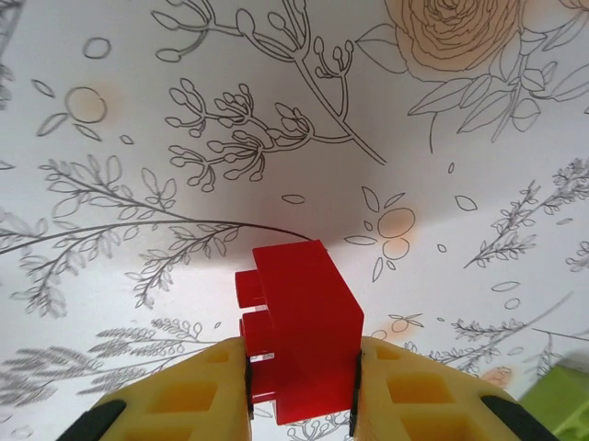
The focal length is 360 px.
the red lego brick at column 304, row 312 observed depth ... 3.1in
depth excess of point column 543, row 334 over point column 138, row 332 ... 1.4in
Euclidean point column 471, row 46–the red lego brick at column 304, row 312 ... 3.3in
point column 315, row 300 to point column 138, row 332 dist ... 2.9in
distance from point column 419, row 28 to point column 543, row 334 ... 5.6in
